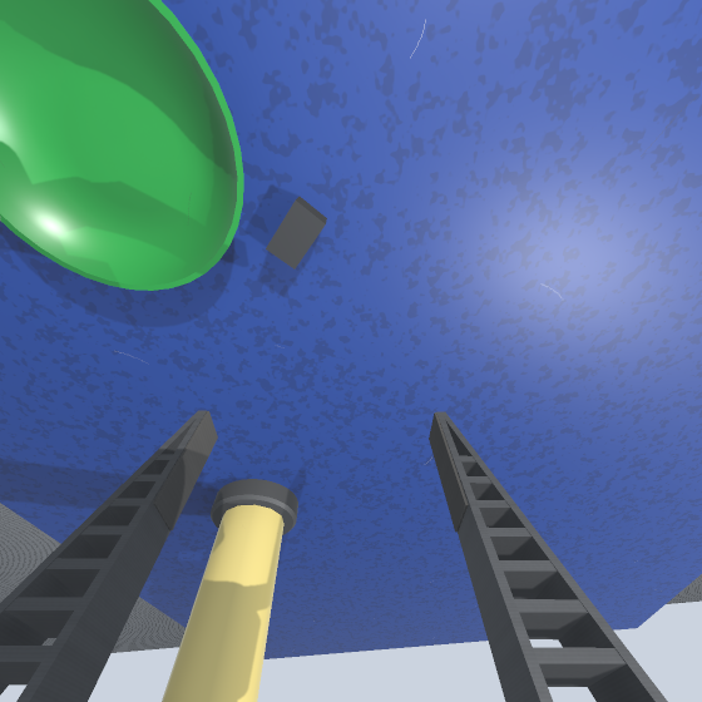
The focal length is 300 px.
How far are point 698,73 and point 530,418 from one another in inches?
9.12

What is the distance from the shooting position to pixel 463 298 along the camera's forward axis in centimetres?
20.3

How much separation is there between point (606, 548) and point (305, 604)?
1.548 ft

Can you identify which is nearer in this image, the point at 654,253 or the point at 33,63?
the point at 33,63

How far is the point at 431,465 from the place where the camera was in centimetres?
30.4

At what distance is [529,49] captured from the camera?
136mm

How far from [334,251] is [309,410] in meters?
0.137

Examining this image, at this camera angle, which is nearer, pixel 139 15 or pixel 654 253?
pixel 139 15

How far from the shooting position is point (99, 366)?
0.225 meters

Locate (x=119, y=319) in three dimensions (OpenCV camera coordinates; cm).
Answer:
(-15.9, -2.2, 20.4)

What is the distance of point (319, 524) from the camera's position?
0.362 metres

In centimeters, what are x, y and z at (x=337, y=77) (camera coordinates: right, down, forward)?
(-0.6, -12.8, 13.9)

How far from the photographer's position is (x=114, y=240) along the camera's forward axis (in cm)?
16.7

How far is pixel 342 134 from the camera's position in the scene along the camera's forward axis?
0.151 meters

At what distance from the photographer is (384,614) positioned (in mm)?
545

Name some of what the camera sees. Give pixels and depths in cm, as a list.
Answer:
- block [296, 232]: 16.0 cm
- bowl [114, 142]: 14.7 cm

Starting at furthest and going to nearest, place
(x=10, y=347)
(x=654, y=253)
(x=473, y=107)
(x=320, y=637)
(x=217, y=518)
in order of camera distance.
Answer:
(x=320, y=637), (x=217, y=518), (x=10, y=347), (x=654, y=253), (x=473, y=107)

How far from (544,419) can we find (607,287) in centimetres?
12.6
